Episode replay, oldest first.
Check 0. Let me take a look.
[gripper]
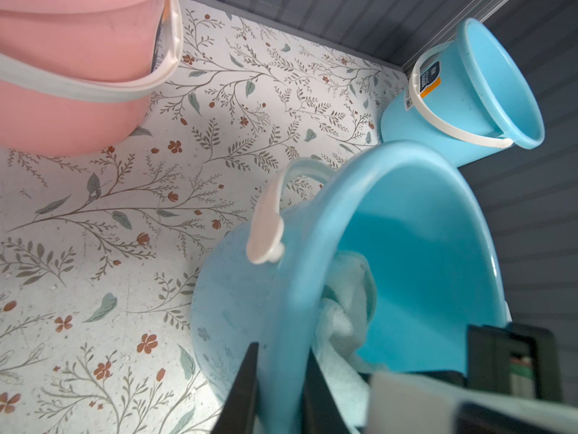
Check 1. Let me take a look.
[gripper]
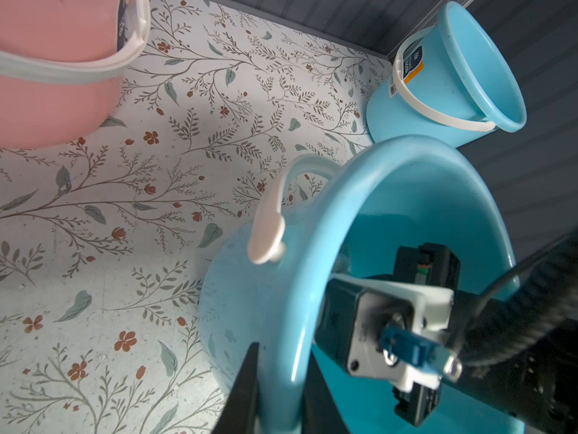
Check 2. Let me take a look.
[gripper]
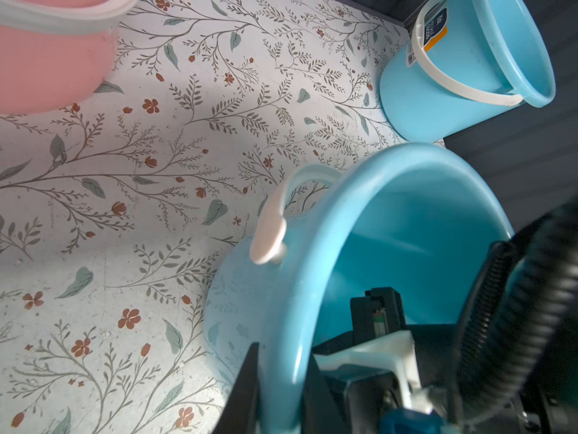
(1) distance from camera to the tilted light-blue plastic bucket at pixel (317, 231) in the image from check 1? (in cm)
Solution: 7.5cm
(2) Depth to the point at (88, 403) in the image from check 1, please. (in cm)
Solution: 18.7cm
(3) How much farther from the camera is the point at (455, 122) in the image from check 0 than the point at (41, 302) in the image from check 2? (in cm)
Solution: 20.7cm
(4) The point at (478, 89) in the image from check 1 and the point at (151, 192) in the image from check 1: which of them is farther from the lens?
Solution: the point at (478, 89) in the image from check 1
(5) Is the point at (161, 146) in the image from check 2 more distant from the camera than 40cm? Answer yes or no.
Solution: no
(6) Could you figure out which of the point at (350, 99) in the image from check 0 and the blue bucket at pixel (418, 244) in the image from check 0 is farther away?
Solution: the point at (350, 99) in the image from check 0
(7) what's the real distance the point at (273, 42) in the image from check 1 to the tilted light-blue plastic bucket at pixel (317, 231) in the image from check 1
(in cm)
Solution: 46.2cm
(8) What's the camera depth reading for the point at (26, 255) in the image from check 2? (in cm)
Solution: 17.9cm
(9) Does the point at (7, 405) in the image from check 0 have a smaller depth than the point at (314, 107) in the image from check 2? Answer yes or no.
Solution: yes
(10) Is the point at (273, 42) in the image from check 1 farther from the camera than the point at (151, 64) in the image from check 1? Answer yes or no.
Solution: yes
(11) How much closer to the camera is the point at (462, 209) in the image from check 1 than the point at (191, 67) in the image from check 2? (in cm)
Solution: 13.7cm
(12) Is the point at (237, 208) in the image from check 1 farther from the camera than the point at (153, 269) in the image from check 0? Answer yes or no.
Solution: yes
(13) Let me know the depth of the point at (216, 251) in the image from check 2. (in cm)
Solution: 25.5cm
